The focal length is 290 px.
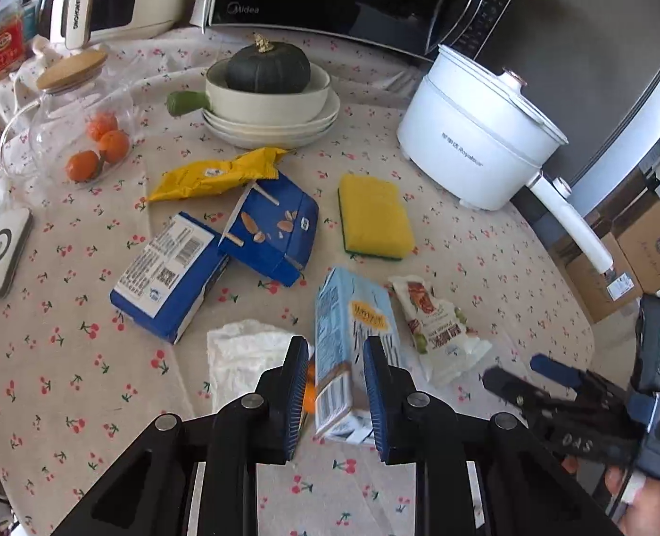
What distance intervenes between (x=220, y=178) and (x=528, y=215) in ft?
2.03

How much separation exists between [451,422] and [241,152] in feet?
1.06

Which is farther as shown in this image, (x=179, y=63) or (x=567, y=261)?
(x=567, y=261)

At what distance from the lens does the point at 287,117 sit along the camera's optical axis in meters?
0.28

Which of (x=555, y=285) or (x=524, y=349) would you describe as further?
(x=555, y=285)

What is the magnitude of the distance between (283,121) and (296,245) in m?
0.15

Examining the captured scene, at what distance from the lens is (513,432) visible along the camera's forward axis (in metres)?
0.06

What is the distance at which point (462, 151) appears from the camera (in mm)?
322

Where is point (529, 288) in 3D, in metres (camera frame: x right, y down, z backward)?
(0.277, 0.027, -0.333)

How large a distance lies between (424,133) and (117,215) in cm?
37.9

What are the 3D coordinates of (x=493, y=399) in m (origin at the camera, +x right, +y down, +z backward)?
(0.154, 0.124, -0.221)

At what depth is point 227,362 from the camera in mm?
175

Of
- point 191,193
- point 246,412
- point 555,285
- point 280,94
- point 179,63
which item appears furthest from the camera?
point 555,285

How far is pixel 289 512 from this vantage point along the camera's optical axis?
141 mm

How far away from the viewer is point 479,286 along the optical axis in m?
0.30

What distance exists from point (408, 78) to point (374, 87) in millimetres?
79

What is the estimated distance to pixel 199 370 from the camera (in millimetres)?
178

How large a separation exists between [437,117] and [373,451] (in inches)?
14.84

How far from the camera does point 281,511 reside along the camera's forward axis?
0.461 ft

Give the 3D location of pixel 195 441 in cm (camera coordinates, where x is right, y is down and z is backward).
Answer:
(-3.9, 4.9, -6.5)

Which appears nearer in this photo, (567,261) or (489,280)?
(489,280)

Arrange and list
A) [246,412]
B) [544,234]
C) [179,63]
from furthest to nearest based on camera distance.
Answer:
[544,234] > [179,63] > [246,412]

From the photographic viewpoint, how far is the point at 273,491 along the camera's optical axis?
148mm
